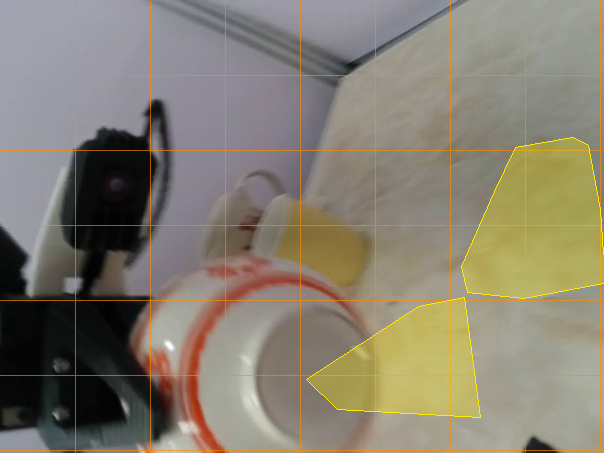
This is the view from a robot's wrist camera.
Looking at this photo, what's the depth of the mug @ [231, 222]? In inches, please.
The mug @ [231, 222] sits about 20.8 inches away.
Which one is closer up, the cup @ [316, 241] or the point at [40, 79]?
The closer one is the cup @ [316, 241].
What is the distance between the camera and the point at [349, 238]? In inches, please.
Its depth is about 19.4 inches.
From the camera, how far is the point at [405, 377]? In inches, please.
The depth is 14.8 inches.
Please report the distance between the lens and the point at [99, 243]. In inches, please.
Its depth is about 8.2 inches.
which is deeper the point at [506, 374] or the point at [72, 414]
It would be the point at [506, 374].
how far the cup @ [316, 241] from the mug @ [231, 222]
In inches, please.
~4.3 inches
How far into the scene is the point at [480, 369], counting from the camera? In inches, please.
12.2 inches or so.
